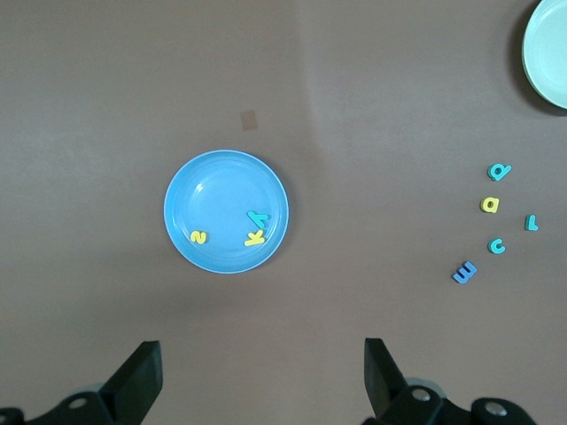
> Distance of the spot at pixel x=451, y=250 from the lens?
I'd estimate 57.9 cm.
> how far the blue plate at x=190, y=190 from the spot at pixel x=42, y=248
They're about 27.7 cm apart.
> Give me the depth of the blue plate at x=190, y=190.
Roughly 55.9 cm from the viewpoint.
